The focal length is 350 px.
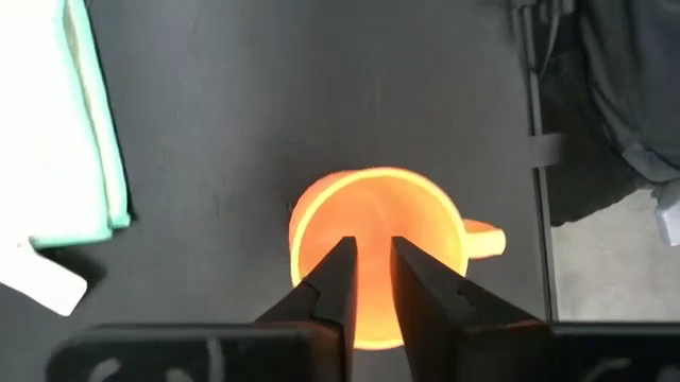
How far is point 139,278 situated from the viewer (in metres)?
0.222

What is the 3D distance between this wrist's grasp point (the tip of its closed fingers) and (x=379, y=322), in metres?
0.074

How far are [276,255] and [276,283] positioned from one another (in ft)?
0.067

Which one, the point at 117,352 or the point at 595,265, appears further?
the point at 595,265

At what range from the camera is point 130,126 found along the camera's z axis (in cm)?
21.6

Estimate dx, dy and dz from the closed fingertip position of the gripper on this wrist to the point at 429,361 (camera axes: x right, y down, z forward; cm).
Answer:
(0.8, 1.6, -3.7)

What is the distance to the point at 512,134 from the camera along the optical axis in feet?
0.914

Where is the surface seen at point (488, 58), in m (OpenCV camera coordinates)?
(0.115, -0.108, 0.270)

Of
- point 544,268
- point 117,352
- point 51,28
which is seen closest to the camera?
point 117,352

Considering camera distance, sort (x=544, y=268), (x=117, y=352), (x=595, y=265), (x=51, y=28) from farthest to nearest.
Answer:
1. (x=595, y=265)
2. (x=544, y=268)
3. (x=51, y=28)
4. (x=117, y=352)

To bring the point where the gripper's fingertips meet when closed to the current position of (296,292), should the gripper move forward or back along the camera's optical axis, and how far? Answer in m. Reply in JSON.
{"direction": "back", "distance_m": 0.040}

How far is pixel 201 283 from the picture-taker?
0.758 feet

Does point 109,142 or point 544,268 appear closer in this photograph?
point 109,142

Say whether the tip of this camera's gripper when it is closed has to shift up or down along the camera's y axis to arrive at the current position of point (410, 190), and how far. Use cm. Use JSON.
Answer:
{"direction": "up", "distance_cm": 2.1}

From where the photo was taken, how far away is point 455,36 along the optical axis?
26.3 centimetres

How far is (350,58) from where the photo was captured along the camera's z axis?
0.246 m

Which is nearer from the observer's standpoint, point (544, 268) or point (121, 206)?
point (121, 206)

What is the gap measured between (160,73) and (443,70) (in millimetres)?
199

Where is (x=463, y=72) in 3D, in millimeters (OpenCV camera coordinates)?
(94, -95, 266)

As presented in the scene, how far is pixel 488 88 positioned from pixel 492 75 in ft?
0.036

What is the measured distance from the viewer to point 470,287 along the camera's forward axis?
0.071 meters

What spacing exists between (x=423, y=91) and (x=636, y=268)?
140.1 centimetres

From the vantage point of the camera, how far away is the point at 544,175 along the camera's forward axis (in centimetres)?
28.7

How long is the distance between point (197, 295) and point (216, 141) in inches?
4.11

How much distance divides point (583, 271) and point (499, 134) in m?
1.161

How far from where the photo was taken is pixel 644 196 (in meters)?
1.191

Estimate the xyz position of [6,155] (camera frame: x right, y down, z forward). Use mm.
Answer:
(-196, -23, 199)
